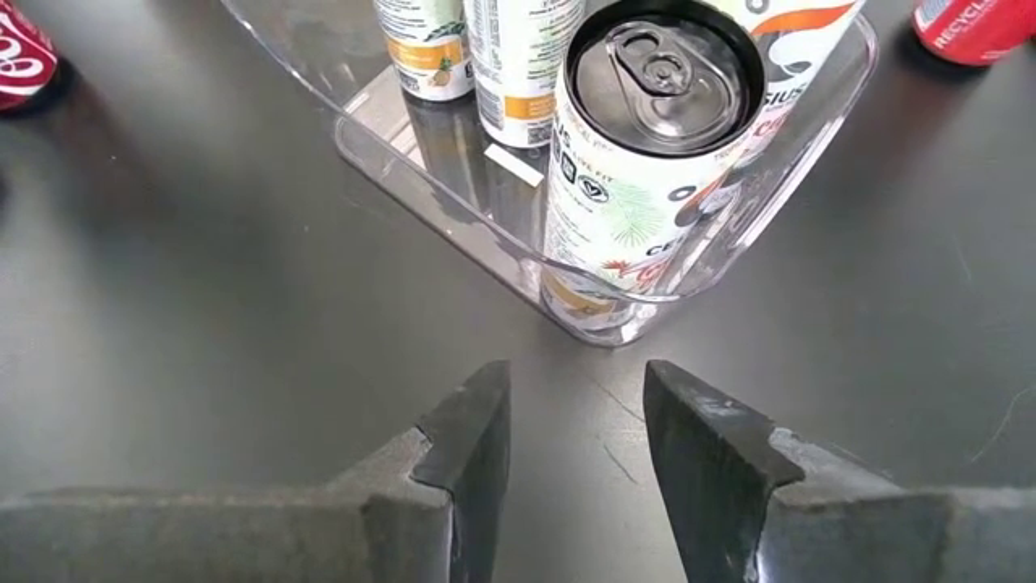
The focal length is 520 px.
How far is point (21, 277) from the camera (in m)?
0.302
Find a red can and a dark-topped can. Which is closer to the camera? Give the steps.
Red can: pixel (968, 29), depth ≈ 31.5 cm
Dark-topped can: pixel (659, 80), depth ≈ 14.1 cm
Comparison: 14.1 < 31.5
Closer to the camera: dark-topped can
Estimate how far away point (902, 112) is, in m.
0.330
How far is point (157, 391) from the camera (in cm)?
27.7
